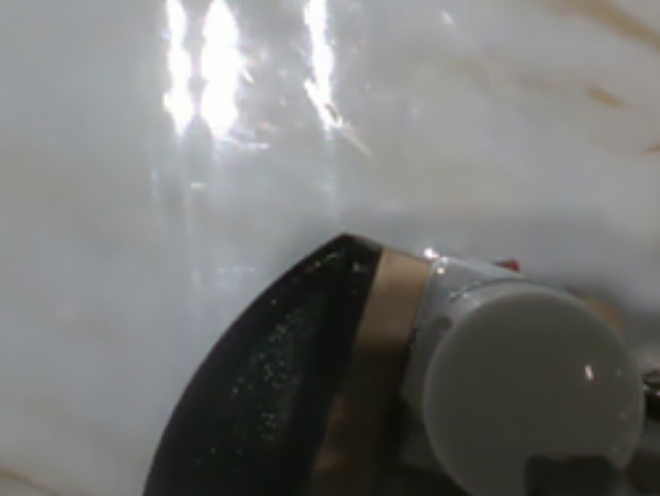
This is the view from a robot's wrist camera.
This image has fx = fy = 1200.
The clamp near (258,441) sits 34.8 cm from the camera.
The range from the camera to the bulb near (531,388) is 25.4 cm.
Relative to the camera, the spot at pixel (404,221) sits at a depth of 36.2 cm.
